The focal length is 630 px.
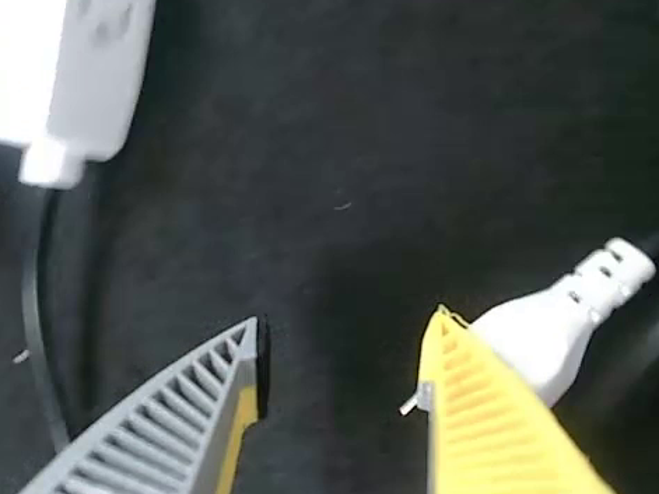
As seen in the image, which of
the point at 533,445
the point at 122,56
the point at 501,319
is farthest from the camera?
the point at 122,56

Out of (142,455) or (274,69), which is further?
(274,69)

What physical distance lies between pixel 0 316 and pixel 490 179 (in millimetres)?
123

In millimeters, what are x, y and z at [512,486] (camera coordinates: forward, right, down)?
(85, 24, 31)

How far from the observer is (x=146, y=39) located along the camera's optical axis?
144mm

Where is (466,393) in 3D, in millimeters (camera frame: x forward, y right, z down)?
(101, 21, 23)

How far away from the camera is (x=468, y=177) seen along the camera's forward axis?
13.4 centimetres

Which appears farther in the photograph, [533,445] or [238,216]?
[238,216]

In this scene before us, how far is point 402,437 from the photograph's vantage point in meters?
0.137

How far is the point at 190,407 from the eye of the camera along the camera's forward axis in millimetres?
101

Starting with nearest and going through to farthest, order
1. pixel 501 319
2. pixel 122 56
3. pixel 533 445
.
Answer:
pixel 533 445, pixel 501 319, pixel 122 56

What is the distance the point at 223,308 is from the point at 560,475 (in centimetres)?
8.2

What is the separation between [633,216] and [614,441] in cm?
4.4

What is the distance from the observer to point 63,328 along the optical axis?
15.4 cm

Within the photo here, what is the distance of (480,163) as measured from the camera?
0.133 m

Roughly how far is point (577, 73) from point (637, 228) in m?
0.033

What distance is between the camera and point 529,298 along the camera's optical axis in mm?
117

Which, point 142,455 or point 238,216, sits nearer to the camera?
point 142,455

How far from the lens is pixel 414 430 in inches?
5.37

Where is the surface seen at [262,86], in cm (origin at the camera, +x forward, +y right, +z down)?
(14.3, -1.5, -3.6)

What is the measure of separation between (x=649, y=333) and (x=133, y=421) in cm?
9.7

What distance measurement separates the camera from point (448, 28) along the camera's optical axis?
5.29 inches
